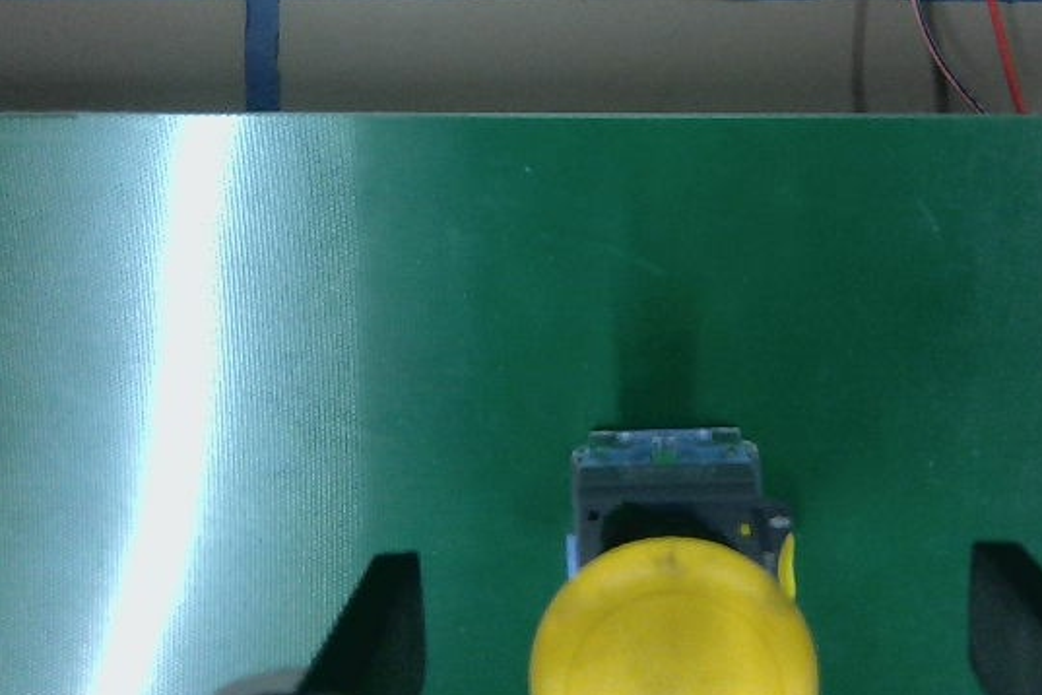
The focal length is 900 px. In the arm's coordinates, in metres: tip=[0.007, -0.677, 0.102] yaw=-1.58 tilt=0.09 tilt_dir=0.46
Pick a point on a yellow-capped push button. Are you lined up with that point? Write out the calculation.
Yellow-capped push button: at (676, 626)
Spot straight below the gripper: (691, 572)
Offset right in the picture ≈ -0.003 m
Offset up in the picture ≈ 0.000 m
Picture right, in the arm's axes = (cos(yaw), sin(yaw)) = (cos(-1.58), sin(-1.58)) = (-0.009, -1.000)
Picture up, in the arm's axes = (-sin(yaw), cos(yaw)) = (1.000, -0.009)
Move = offset right · picture right + offset up · picture up = -0.003 · (-0.009, -1.000) + 0.000 · (1.000, -0.009) = (0.000, 0.003) m
Goal = tip + move = (0.007, -0.677) + (0.000, 0.003) = (0.007, -0.674) m
Length of the move = √(0.000² + 0.003²) = 0.003 m
Lined up (within 0.02 m)? 0.003 < 0.02, so yes
